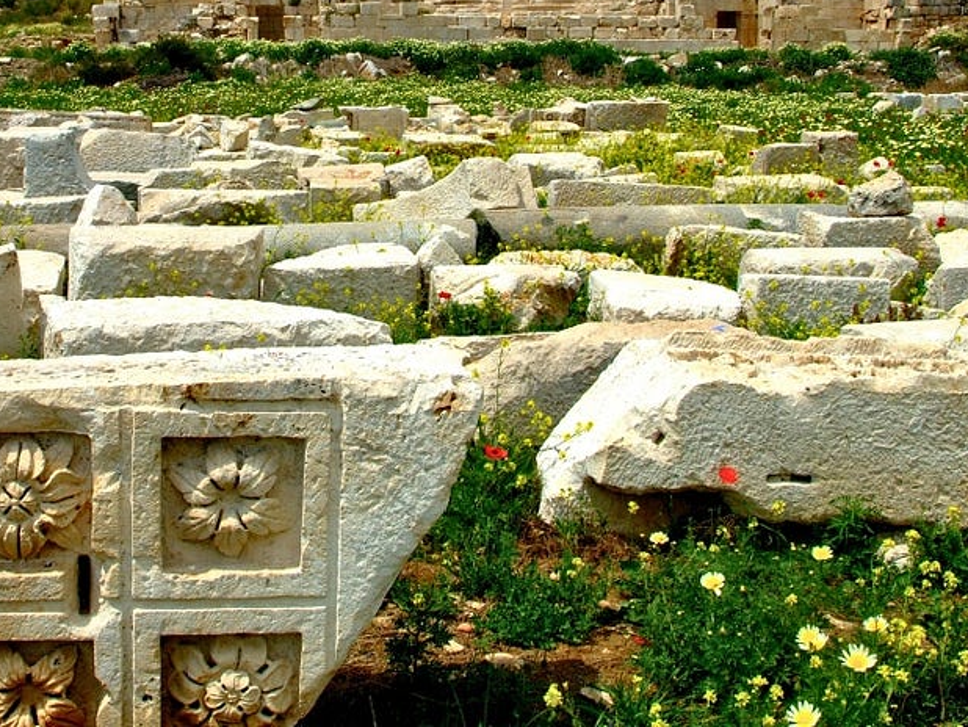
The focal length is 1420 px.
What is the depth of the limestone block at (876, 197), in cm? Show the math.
Edges: (847, 198), (913, 198)
Real size ≈ 39.2 cm
Apparent size = 913 - 847 = 66 px
Depth = focal length * real size / apparent size = 1420 * 39.2 / 66 = 843.4 cm
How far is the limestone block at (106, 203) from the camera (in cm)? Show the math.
Edges: (75, 221), (138, 221)
Real size ≈ 36.2 cm
Apparent size = 138 - 75 = 63 px
Depth = focal length * real size / apparent size = 1420 * 36.2 / 63 = 815.9 cm
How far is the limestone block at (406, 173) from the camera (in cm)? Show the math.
Edges: (385, 183), (432, 168)
Real size ≈ 36.9 cm
Apparent size = sqrt((432 - 385)^2 + (183 - 168)^2) = 49 px
Depth = focal length * real size / apparent size = 1420 * 36.9 / 49 = 1069.3 cm
